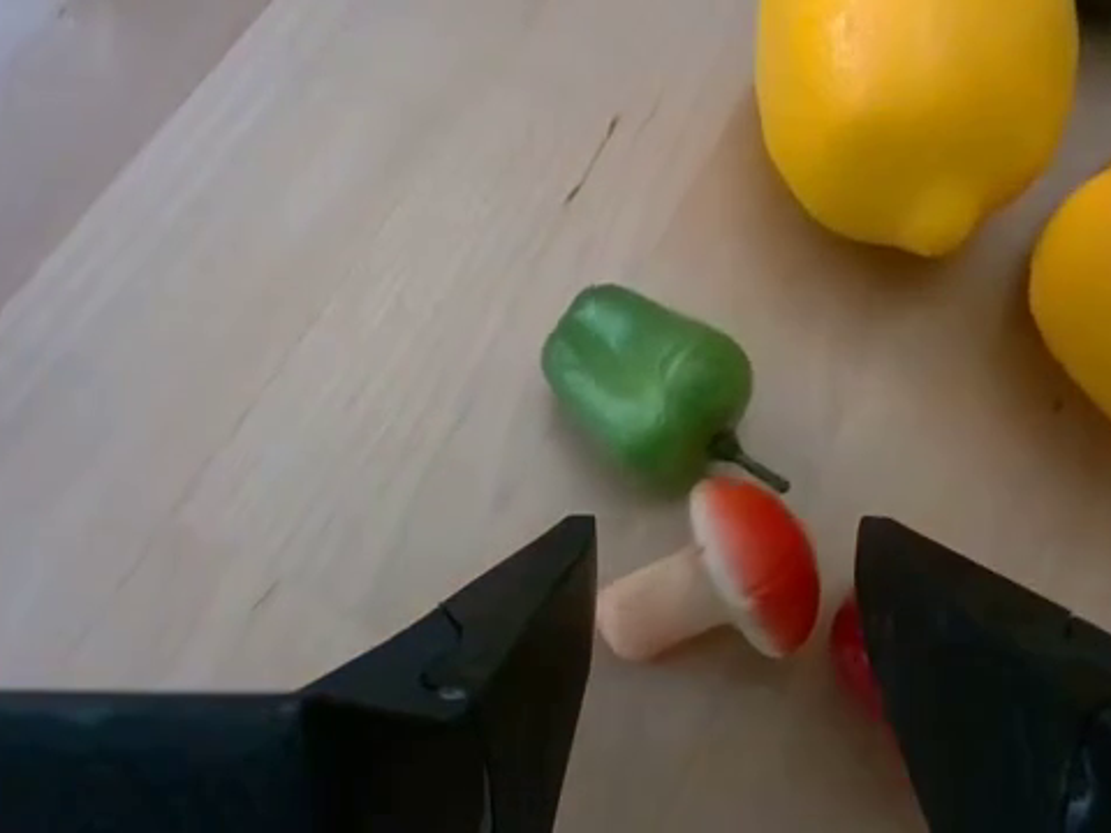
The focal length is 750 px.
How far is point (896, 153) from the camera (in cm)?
12.0
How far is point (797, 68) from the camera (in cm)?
12.9
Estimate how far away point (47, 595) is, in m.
0.12
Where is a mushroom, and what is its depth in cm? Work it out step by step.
Pixel: (737, 579)
Edges: (640, 570), (816, 564)
Span in the image = √((816 - 640)² + (570 - 564)²) = 176 px
True span ≈ 2.8 cm
Depth = focal length · true span / span in the image = 750 · 2.8 / 176 = 11.9 cm
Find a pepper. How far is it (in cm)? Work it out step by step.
Pixel: (649, 373)
Edges: (630, 471), (718, 332)
Span in the image = √((718 - 630)² + (471 - 332)²) = 165 px
True span ≈ 2.7 cm
Depth = focal length · true span / span in the image = 750 · 2.7 / 165 = 12.3 cm
